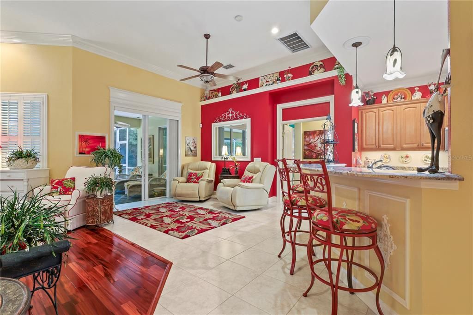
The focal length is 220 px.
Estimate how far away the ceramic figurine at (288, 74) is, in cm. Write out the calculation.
Edge pixels: (288, 66), (288, 80)
Physical size ≈ 33.8 cm
Size in pixels = 80 - 66 = 14 px
Depth = focal length * physical size / size in pixels = 220 * 33.8 / 14 = 531.1 cm
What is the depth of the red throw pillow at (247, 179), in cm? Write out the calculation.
Edge pixels: (240, 178), (253, 179)
Physical size ≈ 29.5 cm
Size in pixels = sqrt((253 - 240)^2 + (179 - 178)^2) = 13 px
Depth = focal length * physical size / size in pixels = 220 * 29.5 / 13 = 499.2 cm
